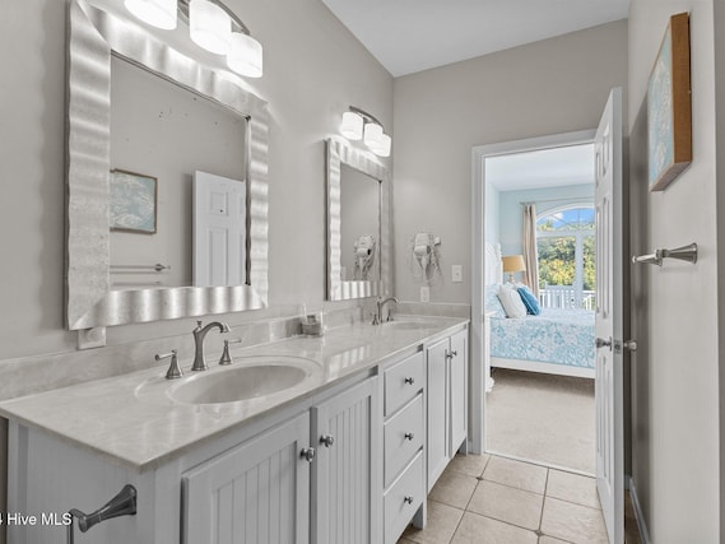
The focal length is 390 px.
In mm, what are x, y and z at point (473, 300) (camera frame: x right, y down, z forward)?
(728, 184, 2589)

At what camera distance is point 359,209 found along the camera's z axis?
2.46 m

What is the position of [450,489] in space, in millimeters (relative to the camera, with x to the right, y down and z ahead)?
(477, 1181, 2140)

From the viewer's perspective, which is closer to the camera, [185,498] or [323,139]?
[185,498]

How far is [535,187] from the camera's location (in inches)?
251

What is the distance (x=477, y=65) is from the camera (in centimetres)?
262

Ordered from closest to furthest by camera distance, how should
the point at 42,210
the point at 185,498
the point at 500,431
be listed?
the point at 185,498
the point at 42,210
the point at 500,431

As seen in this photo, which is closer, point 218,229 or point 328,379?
point 328,379

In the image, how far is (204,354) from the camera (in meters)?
1.42

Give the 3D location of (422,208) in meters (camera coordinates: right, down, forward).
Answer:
(0.42, -0.45, 2.78)

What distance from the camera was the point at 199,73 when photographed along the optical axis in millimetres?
1410

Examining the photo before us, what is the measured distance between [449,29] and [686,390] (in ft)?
7.18

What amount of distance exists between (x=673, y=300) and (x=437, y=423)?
1207mm

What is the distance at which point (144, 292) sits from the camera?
123cm

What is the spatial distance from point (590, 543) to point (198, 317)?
1.90m

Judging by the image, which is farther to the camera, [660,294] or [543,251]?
[543,251]

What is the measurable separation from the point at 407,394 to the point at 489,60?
7.24 feet

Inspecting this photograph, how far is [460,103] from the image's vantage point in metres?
2.67

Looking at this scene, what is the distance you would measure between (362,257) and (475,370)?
106 cm

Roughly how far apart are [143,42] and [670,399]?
6.72 feet

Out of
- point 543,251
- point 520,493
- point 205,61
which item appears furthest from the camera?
point 543,251

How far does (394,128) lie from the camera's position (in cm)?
292

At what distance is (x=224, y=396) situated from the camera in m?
1.28
